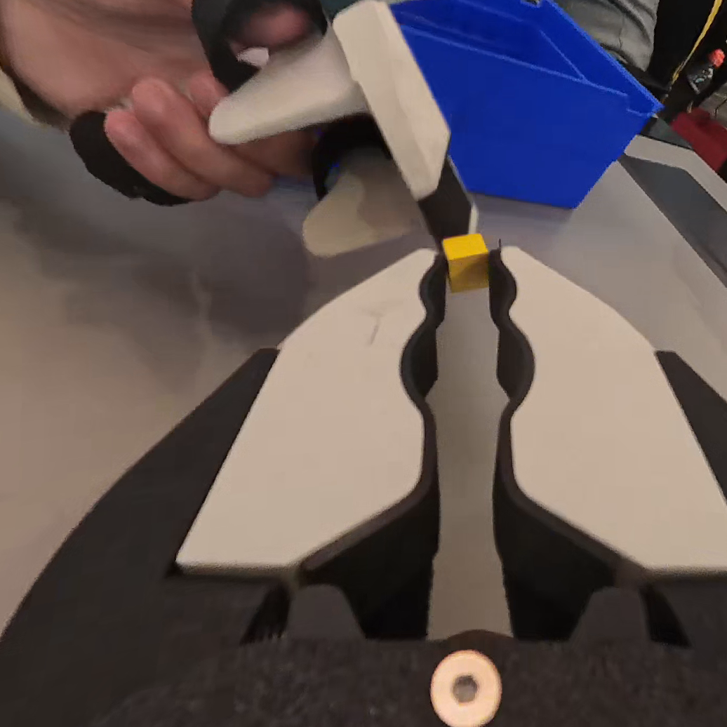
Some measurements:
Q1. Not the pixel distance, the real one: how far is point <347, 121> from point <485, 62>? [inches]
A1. 6.0

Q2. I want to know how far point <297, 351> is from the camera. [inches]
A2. 3.8

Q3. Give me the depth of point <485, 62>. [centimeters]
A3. 30.6

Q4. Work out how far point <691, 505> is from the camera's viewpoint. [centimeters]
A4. 6.5

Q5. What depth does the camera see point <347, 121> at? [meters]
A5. 0.208

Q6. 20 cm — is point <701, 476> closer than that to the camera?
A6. Yep.

